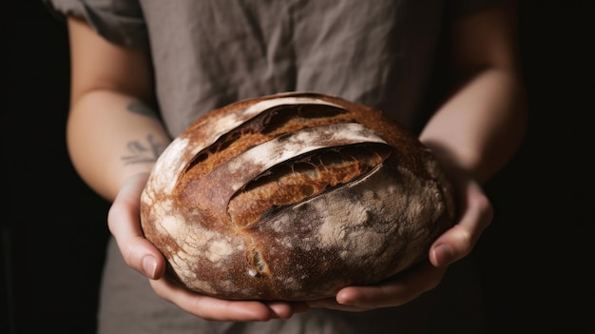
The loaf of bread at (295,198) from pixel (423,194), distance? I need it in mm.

105 mm

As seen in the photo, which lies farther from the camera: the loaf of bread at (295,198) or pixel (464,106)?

Pixel (464,106)

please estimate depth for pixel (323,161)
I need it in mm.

661 mm

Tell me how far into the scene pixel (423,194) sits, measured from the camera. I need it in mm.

668 mm

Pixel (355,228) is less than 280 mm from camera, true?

No

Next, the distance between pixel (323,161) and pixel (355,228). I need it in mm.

61 mm

